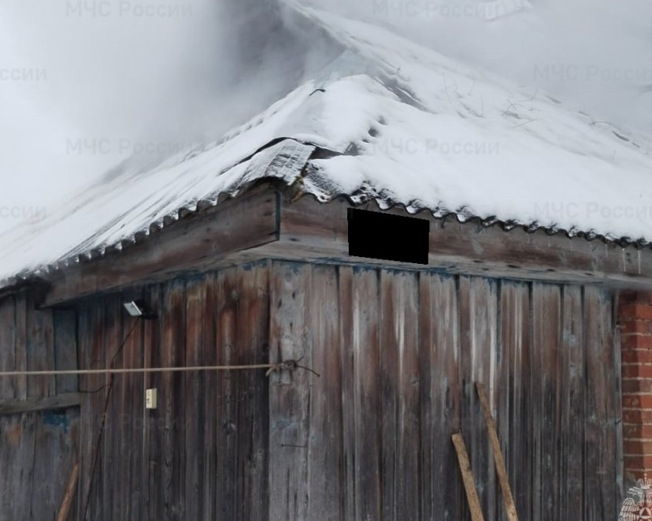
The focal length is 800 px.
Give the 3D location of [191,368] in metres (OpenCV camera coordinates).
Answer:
(-0.69, 0.55, 4.11)

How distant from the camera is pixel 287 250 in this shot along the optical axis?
3.65 meters

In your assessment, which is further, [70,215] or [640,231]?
[70,215]

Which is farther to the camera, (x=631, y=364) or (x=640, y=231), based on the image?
(x=631, y=364)

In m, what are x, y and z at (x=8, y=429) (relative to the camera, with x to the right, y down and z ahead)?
(-2.30, 1.22, 5.77)

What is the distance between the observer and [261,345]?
3.97m

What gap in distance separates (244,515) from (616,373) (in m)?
2.78

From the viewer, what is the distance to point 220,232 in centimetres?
364

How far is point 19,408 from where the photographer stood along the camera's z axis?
5751mm

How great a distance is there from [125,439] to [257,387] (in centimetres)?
169

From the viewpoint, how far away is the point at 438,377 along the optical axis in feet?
14.7

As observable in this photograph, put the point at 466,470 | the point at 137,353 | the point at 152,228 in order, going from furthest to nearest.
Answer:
the point at 137,353 → the point at 466,470 → the point at 152,228

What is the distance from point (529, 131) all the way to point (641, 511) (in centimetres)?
263

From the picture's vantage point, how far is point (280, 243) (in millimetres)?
3447

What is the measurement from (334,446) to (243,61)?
391cm

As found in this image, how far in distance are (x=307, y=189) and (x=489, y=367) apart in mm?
2099

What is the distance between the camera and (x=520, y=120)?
587cm

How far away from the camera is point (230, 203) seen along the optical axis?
11.5ft

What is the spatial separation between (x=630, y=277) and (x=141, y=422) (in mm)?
3152

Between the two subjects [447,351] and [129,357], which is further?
[129,357]

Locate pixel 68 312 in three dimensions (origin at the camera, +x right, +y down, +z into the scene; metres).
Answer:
(-1.97, 0.39, 6.10)

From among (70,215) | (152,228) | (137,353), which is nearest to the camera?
(152,228)

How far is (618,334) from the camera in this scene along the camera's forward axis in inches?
213
